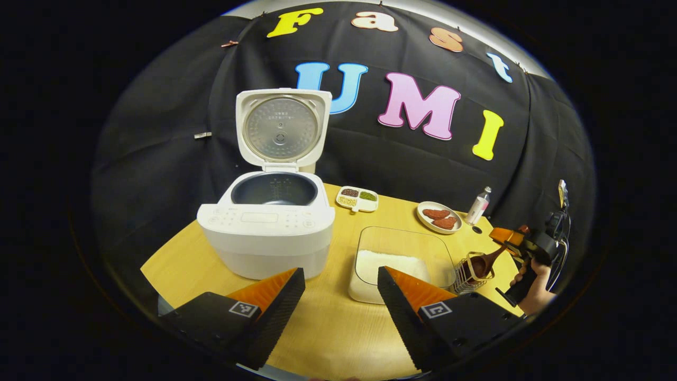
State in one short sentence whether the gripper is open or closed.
The gripper is open, with a wide gap between its two jaws.
distance camera the white rice cooker at x=266, y=233
A rough figure will do. Write numbers in words.
twenty centimetres
what is distance of the small bottle at x=479, y=205 to the camera
A rough figure will do. Write numbers in words.
fifty-two centimetres
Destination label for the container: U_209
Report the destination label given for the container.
U_209
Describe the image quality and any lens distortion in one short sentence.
The image is fairly clear, with strong fisheye distortion and black, vignetted edges.
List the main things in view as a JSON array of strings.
["white rice cooker", "clear container with white contents", "divided tray", "plate with reddish-brown items", "small bottle", "wooden table", "black curtain", "colorful letters", "gripper jaws", "hand holding a second device"]
